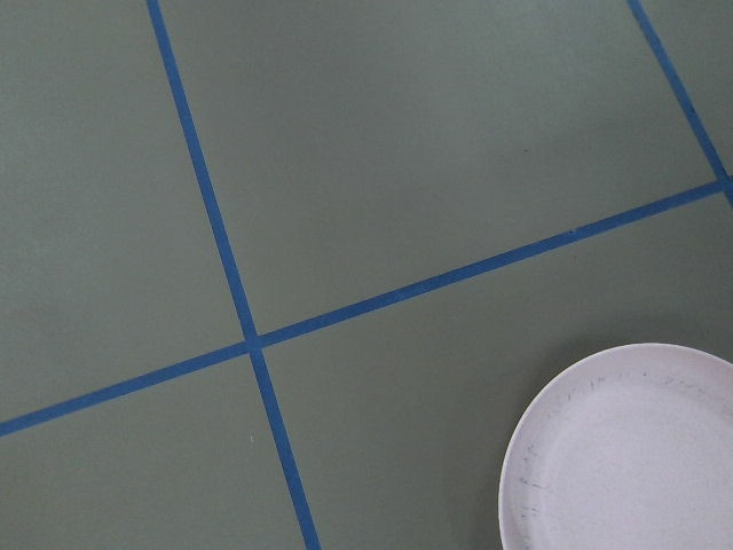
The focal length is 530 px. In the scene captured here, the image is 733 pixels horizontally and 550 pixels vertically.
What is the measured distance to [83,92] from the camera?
453 mm

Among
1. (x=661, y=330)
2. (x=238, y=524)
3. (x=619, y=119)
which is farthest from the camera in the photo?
(x=619, y=119)

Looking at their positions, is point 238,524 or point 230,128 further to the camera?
point 230,128

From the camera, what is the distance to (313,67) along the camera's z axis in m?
0.455

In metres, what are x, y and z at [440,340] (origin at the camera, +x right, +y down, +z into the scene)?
(0.056, 0.048, 0.411)

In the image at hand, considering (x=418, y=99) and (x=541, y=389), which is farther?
(x=418, y=99)

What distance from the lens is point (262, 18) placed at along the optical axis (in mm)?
464

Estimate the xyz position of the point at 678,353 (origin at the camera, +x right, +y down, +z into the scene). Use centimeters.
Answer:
(22.5, 5.4, 38.4)

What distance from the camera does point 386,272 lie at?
1.380 feet

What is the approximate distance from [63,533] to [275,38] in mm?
425

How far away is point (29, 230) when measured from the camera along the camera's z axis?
0.430 meters

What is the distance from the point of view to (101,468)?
0.395 meters

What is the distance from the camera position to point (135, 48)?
46.1 centimetres

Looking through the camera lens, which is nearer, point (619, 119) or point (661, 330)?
point (661, 330)

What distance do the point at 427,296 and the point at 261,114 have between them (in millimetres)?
206

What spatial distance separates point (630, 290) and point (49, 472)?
1.519 ft

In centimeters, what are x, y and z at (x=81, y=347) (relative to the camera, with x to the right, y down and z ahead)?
(-22.1, 5.4, 41.2)

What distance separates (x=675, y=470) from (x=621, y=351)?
0.097m

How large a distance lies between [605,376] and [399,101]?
27.2cm

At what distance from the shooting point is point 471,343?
0.410 metres

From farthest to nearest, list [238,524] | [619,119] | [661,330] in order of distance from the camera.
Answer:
[619,119] > [661,330] > [238,524]

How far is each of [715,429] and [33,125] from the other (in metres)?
0.592

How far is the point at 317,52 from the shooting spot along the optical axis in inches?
18.02
